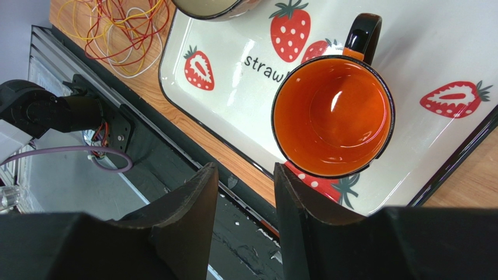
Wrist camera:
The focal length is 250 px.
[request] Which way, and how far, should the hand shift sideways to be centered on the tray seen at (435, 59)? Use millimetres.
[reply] right by 161 mm
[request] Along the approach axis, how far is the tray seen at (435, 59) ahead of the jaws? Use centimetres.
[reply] 10.5 cm
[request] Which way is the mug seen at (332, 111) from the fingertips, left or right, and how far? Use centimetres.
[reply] right by 8.9 cm
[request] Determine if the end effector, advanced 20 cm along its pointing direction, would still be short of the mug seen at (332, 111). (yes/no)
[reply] no
